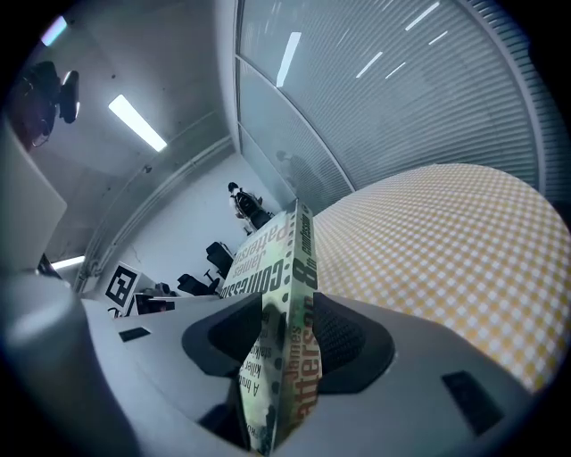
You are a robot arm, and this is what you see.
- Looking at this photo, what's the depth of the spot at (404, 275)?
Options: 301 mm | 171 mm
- 171 mm
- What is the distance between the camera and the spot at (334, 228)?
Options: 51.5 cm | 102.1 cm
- 51.5 cm
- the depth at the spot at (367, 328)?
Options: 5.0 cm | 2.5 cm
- 5.0 cm
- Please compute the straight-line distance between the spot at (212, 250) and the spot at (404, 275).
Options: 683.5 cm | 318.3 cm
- 318.3 cm
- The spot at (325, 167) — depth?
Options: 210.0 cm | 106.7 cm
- 106.7 cm
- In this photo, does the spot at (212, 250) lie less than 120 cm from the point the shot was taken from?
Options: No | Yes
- No
